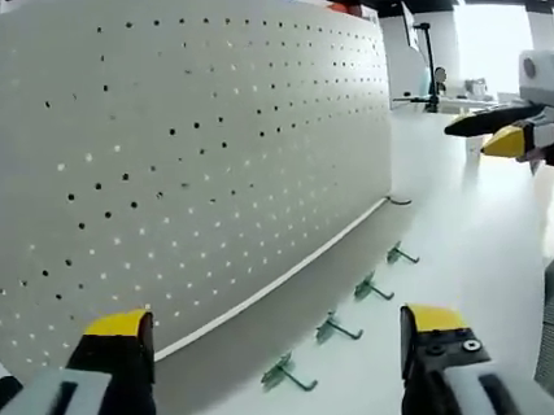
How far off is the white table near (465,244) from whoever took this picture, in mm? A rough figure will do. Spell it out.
Three hundred sixty-eight millimetres.
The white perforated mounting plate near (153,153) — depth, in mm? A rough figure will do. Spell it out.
Two hundred eighteen millimetres.
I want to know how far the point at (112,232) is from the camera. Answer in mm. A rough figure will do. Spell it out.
Two hundred seven millimetres.
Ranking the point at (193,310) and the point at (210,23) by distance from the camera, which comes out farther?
The point at (193,310).
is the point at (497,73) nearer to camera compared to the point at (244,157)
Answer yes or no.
No.
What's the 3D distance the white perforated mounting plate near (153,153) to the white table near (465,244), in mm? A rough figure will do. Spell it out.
Four hundred fifty-three millimetres.
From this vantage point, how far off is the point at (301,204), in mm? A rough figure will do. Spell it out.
Three hundred sixty-nine millimetres.
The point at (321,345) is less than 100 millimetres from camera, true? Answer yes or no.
No.
